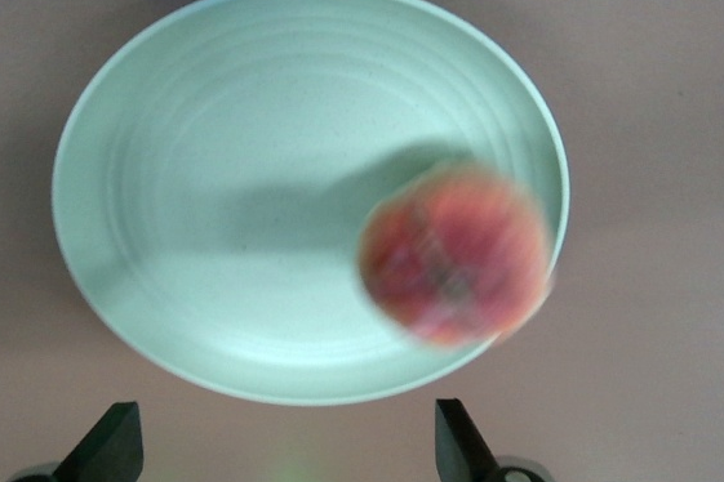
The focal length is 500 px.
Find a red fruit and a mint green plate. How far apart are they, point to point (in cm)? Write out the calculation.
Red fruit: at (454, 253), depth ≈ 20.4 cm
Mint green plate: at (231, 150), depth ≈ 21.9 cm
Difference in the image plane ≈ 10.4 cm
Depth difference = 21.9 − 20.4 = 1.5 cm
Distance = √(difference in the image plane² + depth difference²) = √(10.4² + 1.5²) = 10.5 cm
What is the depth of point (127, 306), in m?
0.257
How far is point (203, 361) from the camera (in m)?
0.281
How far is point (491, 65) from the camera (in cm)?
19.3
